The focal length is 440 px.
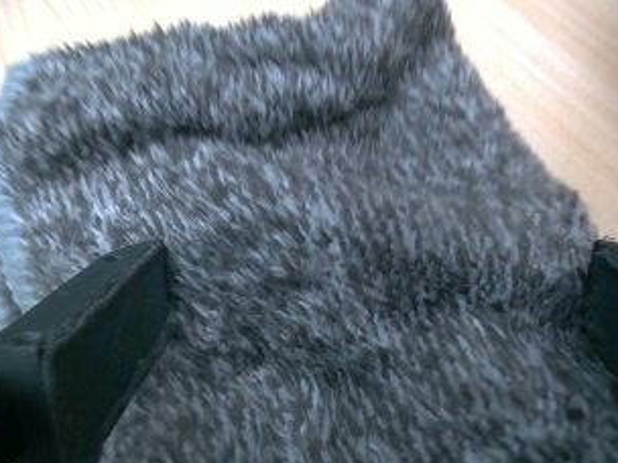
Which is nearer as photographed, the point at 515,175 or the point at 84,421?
the point at 84,421

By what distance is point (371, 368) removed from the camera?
3.42 inches

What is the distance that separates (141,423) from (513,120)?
0.402ft

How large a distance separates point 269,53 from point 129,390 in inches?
3.56

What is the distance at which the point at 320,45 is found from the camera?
0.389 feet

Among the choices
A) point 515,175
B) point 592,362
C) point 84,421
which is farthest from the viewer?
point 515,175

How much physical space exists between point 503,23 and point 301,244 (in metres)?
0.114

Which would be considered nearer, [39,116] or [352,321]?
[352,321]

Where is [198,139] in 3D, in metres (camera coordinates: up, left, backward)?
(0.023, 0.027, -0.112)

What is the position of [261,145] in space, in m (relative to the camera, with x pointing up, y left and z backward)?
(0.022, 0.012, -0.111)

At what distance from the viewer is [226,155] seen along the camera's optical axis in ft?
0.348

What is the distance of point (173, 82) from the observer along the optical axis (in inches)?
4.59

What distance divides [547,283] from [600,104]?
0.259ft

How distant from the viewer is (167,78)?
0.117m

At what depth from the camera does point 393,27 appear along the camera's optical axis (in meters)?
0.121

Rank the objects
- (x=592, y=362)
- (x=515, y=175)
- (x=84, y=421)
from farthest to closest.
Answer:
1. (x=515, y=175)
2. (x=592, y=362)
3. (x=84, y=421)

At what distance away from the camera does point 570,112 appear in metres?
0.130

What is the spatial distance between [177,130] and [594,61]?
5.22 inches

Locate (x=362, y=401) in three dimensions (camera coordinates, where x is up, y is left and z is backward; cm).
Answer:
(-3.3, -1.1, -8.5)

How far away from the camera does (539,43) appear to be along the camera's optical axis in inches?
5.61

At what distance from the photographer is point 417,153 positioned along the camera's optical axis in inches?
4.32

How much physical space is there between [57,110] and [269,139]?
2.06 inches
